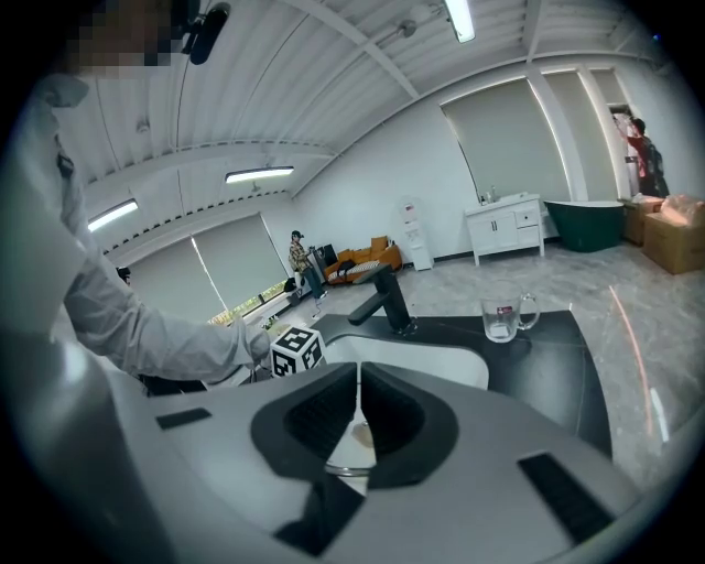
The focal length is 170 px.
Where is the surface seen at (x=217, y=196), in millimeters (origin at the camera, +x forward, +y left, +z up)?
(2486, 2818, 1678)

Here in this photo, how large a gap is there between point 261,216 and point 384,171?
3.130m

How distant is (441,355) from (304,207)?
4697 mm

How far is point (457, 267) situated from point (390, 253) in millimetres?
1213

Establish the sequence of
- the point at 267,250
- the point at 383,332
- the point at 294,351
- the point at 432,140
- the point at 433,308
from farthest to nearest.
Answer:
the point at 267,250
the point at 432,140
the point at 433,308
the point at 383,332
the point at 294,351

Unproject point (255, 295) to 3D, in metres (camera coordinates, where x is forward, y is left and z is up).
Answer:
(3.598, 2.516, -0.347)

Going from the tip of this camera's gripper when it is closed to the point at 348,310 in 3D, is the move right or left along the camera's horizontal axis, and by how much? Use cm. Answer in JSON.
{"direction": "left", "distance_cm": 16.9}

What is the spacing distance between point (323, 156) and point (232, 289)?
11.113 feet

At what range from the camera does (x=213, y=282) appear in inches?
114.89

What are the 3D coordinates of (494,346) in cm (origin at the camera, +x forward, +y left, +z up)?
(25.2, -25.3, -12.3)

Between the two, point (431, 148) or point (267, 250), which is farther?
point (267, 250)

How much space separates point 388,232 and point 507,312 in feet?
10.482

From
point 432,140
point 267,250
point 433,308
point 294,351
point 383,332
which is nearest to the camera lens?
point 294,351

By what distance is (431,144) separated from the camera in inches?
81.83

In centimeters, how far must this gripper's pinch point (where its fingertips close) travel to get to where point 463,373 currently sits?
29.5

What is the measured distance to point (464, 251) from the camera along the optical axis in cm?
256.5

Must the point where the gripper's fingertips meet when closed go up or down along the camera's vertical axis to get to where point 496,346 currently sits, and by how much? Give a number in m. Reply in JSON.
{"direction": "down", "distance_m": 0.069}

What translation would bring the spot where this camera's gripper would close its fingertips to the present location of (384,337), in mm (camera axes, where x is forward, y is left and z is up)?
(319, -73, -96)

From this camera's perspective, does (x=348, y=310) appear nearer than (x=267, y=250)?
Yes

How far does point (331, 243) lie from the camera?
4.215 metres

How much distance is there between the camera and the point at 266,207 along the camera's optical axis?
373.6 cm

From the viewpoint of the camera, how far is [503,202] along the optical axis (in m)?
1.574

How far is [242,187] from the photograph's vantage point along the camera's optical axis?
2.759 metres

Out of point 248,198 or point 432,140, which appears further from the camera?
point 248,198

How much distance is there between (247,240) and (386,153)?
3.557 m

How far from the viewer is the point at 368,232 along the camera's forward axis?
3.485 meters

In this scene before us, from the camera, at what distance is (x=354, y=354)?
0.485 m
